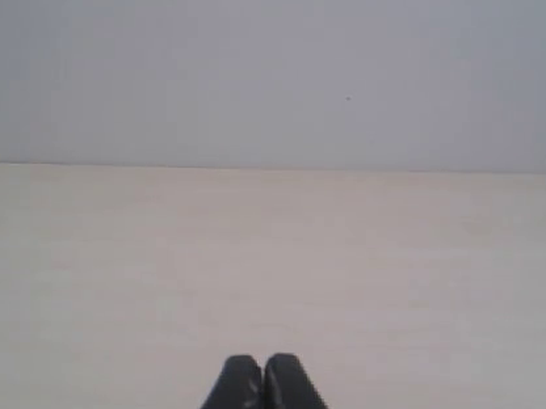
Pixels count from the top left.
[INFO] farther from camera (point (432, 209) vs point (327, 266)): Point (432, 209)
[INFO] point (428, 160) camera range: 68 centimetres
[INFO] camera depth of point (302, 129): 66 centimetres
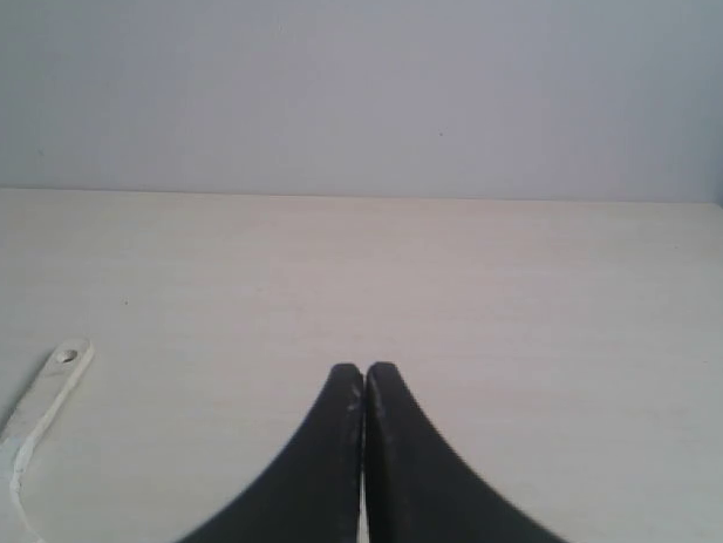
[INFO] farther from camera (point (536, 328) vs point (294, 497)): Point (536, 328)
[INFO] point (578, 158) camera range: 65 centimetres
[INFO] camera depth of point (470, 362): 43 centimetres
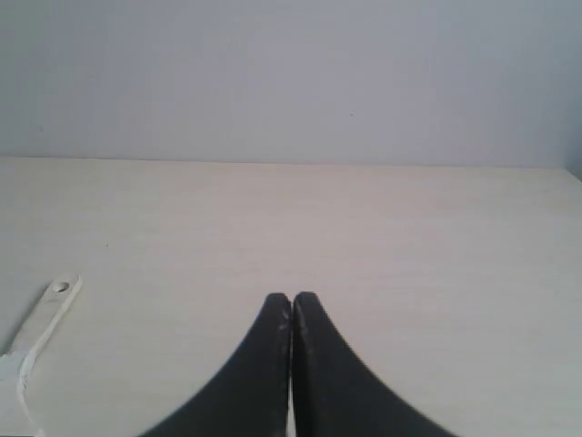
[INFO] farther from camera (point (138, 411) vs point (404, 113)): Point (404, 113)
[INFO] point (277, 191) camera range: 61 centimetres
[INFO] camera depth of point (567, 382): 35 centimetres
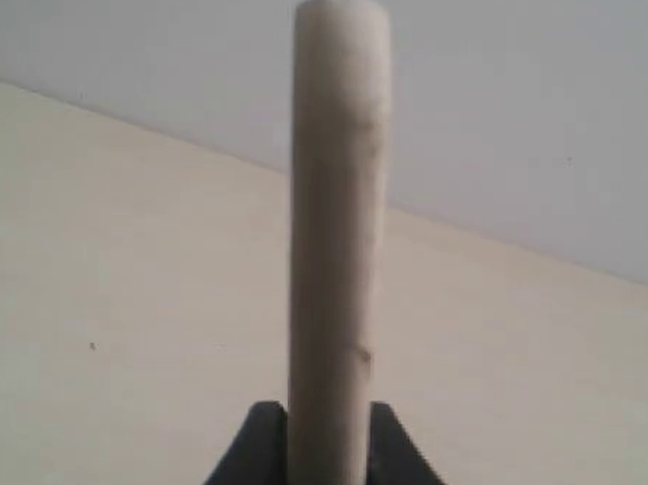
[INFO] farther from camera (point (624, 125) vs point (536, 369)): Point (624, 125)
[INFO] point (350, 317) camera range: 8 centimetres
[INFO] camera depth of point (263, 231): 45 centimetres
